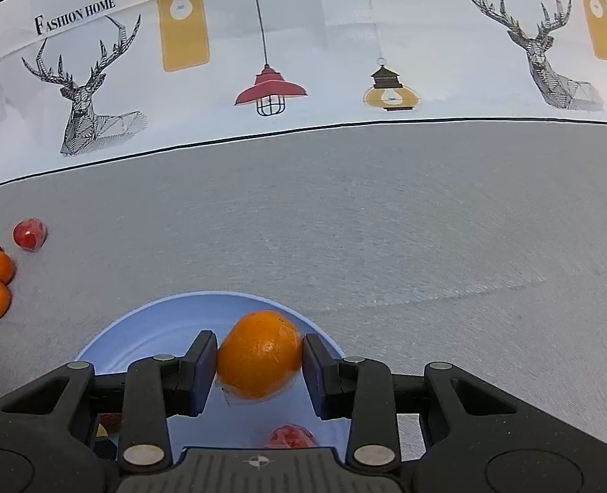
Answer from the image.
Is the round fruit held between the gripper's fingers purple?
No, it's orange
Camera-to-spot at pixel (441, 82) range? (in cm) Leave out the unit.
42.2
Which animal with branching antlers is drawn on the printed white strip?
A deer
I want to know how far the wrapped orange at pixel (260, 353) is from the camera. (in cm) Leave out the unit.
13.4
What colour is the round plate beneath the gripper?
The plate is light blue.
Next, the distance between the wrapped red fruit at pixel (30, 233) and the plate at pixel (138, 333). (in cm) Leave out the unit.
17.9
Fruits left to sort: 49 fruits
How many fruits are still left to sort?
There are 49 fruits left to sort.
